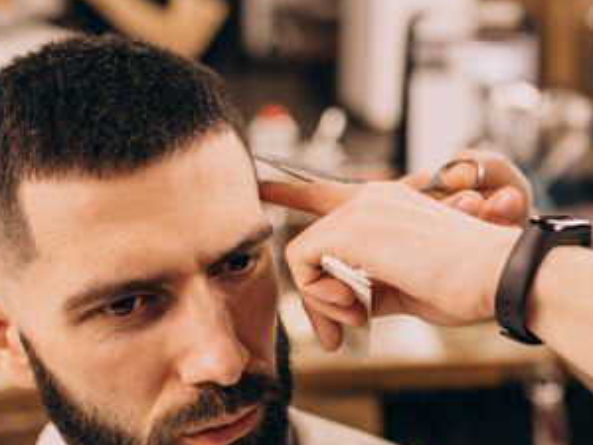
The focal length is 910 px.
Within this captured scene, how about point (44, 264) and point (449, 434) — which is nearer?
point (44, 264)

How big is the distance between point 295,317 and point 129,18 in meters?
1.11

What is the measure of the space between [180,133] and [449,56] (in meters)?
1.86

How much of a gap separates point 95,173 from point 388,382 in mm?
1283

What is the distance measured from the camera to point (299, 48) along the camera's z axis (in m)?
3.88

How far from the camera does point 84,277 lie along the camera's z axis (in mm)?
1029

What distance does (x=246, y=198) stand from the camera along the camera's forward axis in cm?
110

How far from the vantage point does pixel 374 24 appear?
4.58 meters

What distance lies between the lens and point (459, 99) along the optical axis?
2833 mm

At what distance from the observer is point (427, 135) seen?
9.24ft

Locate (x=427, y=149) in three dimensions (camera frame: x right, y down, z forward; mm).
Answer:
(411, -228, 2818)

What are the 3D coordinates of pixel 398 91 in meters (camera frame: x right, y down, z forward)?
(0.33, -0.42, 2.95)

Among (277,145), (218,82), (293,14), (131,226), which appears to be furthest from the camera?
(293,14)

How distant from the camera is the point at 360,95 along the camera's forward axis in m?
3.62

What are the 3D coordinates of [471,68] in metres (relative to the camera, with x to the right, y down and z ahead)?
(0.58, -0.51, 2.98)

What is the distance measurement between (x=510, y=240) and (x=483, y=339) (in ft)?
4.81

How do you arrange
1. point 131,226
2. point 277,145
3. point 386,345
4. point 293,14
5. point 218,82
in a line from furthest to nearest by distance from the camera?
point 293,14
point 277,145
point 386,345
point 218,82
point 131,226

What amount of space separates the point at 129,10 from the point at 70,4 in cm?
19

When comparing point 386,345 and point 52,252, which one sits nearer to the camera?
point 52,252

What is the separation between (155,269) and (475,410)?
5.15 ft

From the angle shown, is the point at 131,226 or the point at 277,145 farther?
the point at 277,145

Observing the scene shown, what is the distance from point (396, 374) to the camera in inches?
84.2
